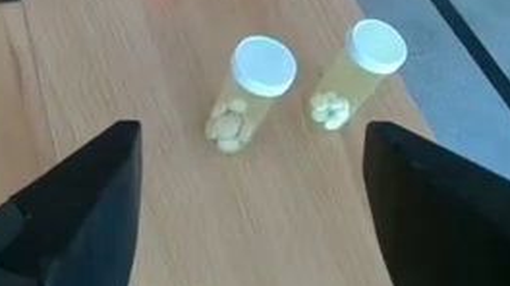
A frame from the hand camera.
(1) Edge to edge, how wide is the white cap at pixel (263,64) in millimeters? Leave out the unit.
Solution: 27
